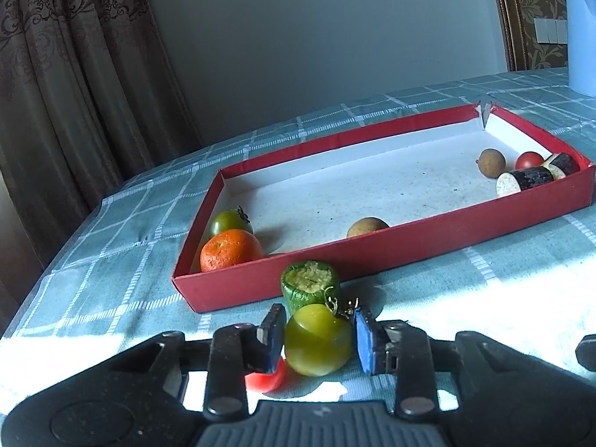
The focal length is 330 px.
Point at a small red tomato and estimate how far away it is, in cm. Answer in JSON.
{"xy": [527, 159], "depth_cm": 23.1}
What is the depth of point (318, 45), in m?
1.044
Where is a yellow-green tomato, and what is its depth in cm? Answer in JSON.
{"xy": [319, 338], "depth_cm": 13.1}
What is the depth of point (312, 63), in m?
1.084
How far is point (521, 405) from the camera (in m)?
0.050
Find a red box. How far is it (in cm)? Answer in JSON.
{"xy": [380, 171], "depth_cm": 31.6}
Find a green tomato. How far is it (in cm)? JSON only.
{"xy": [228, 219], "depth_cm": 24.6}
